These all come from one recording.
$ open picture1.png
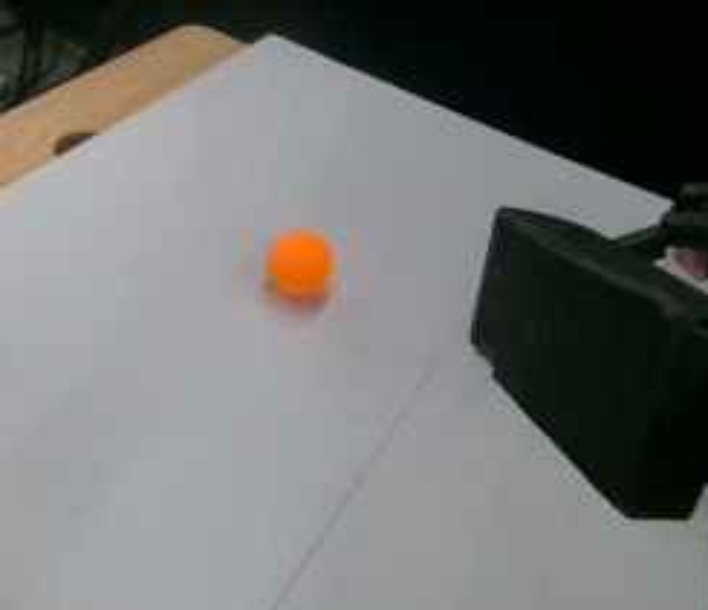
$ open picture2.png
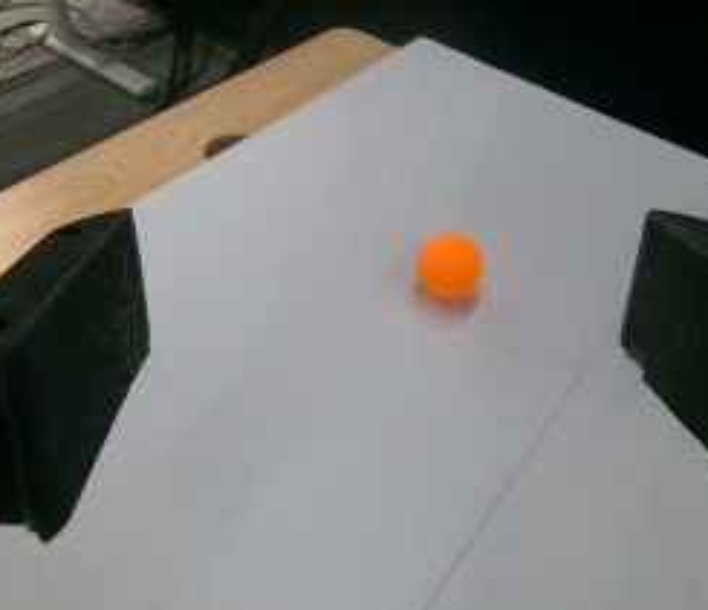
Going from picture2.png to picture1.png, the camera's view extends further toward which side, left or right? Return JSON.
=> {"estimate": "right"}
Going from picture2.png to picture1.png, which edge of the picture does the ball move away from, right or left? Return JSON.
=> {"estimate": "right"}
